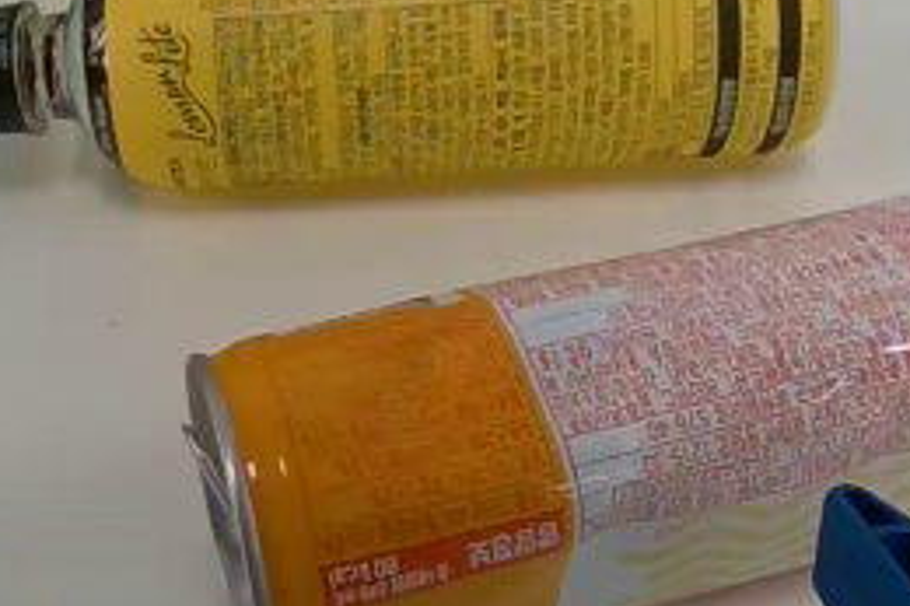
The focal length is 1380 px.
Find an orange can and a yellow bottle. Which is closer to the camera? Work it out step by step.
Orange can: at (474, 471), depth ≈ 18.8 cm
Yellow bottle: at (659, 26), depth ≈ 30.0 cm
Compare the depths: 18.8 < 30.0
Answer: orange can
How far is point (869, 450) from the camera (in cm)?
19.9
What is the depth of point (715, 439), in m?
0.193
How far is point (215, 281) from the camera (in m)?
0.310
